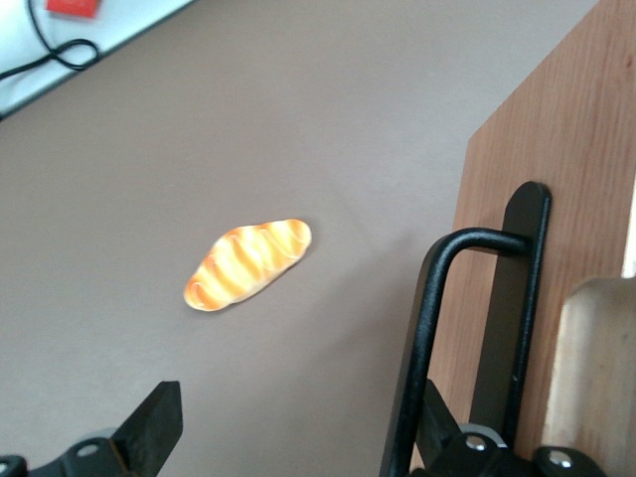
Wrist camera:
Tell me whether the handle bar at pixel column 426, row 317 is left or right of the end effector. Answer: right
